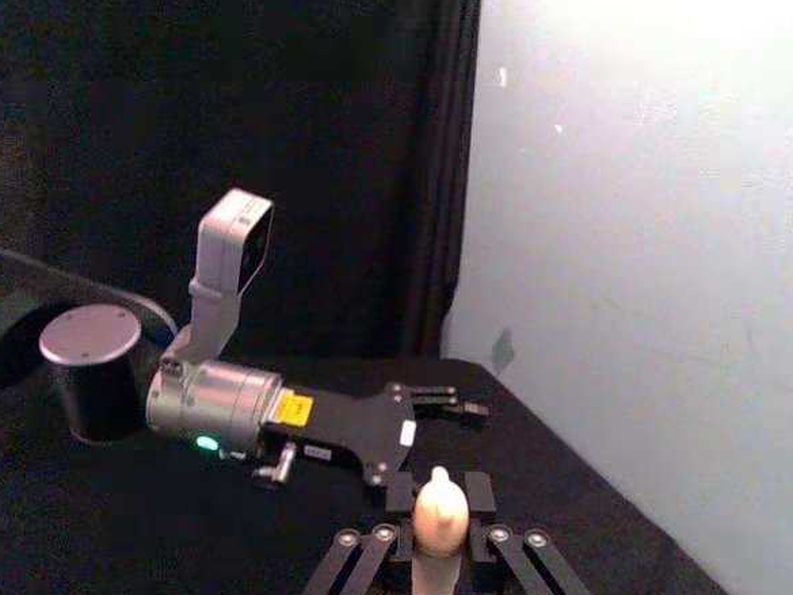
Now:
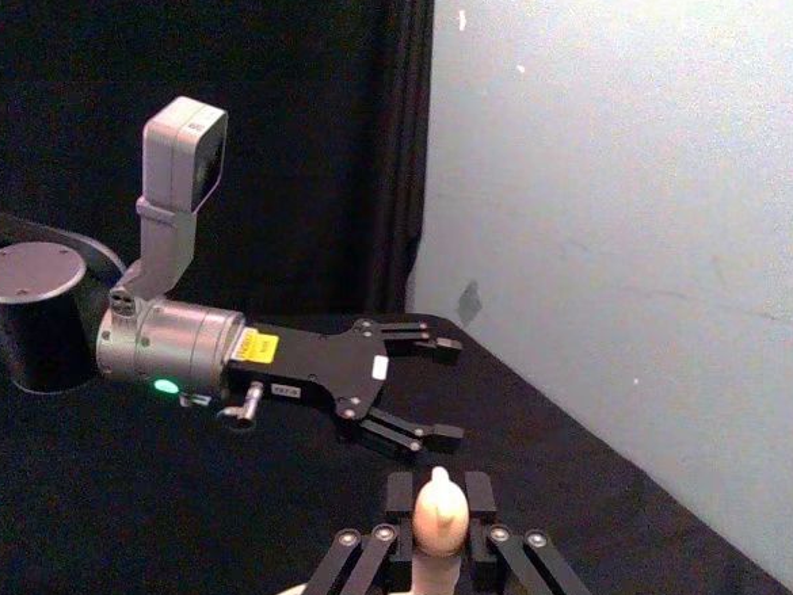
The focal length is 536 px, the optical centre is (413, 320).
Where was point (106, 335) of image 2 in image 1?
[155, 394]
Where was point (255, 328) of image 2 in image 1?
[291, 390]
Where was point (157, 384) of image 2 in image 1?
[199, 440]
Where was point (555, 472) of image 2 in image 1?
[581, 536]
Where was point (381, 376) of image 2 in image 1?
[408, 442]
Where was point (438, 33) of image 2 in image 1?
[479, 88]
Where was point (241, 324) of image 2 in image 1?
[279, 385]
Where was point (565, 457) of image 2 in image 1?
[593, 520]
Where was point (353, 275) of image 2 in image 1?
[390, 317]
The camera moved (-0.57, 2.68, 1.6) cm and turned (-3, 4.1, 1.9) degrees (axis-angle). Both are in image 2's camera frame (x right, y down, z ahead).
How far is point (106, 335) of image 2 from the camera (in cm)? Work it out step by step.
Match in image 1: (155, 394)
Lens distortion: small
Without the rotation = (155, 394) rotated by (3, -4.1, -1.9) degrees = (110, 377)
Disparity in y = 377 - 335 = 42 px
Pixels from centre = 377 - 320 = 57 px
Depth = (focal length × move down - pixels from centre × move ahead) / disparity = (536 × 2.68 - 57 × 1.6) / 42 = (1436.48 - 91.2) / 42 = 1345.28 / 42 = 32.0 cm
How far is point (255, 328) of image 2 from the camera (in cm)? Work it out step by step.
Match in image 1: (291, 390)
Lens distortion: small
Without the rotation = (291, 390) rotated by (3, -4.1, -1.9) degrees = (253, 367)
Disparity in y = 367 - 328 = 39 px
Pixels from centre = 367 - 320 = 47 px
Depth = (focal length × move down - pixels from centre × move ahead) / disparity = (536 × 2.68 - 47 × 1.6) / 39 = (1436.48 - 75.2) / 39 = 1361.28 / 39 = 34.9 cm
